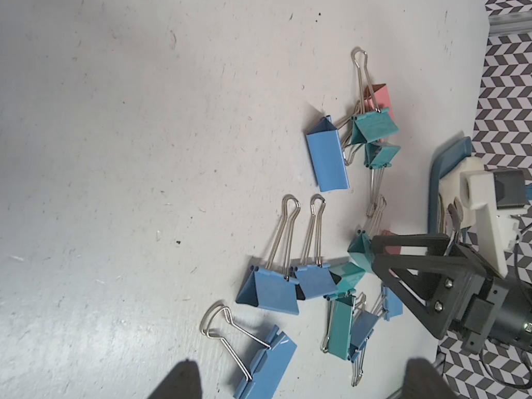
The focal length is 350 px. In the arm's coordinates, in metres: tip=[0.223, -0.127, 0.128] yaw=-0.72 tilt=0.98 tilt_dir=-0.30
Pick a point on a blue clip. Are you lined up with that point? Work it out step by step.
Blue clip: at (264, 374)
Spot straight below the gripper: (90, 268)
Gap right in the image ≈ 0.111 m
Gap up in the image ≈ -0.108 m
Image right, in the arm's axes = (cos(yaw), sin(yaw)) = (cos(-0.72), sin(-0.72)) = (0.752, -0.659)
Image up, in the arm's axes = (-sin(yaw), cos(yaw)) = (0.659, 0.752)
Move = gap right · image right + gap up · image up = 0.111 · (0.752, -0.659) + (-0.108) · (0.659, 0.752) = (0.012, -0.154) m
Goal = tip + move = (0.223, -0.127) + (0.012, -0.154) = (0.235, -0.281) m
Distance to move = √(0.012² + (-0.154)²) = 0.154 m
Lined up (within 0.02 m)? 0.154 ≥ 0.02, so no
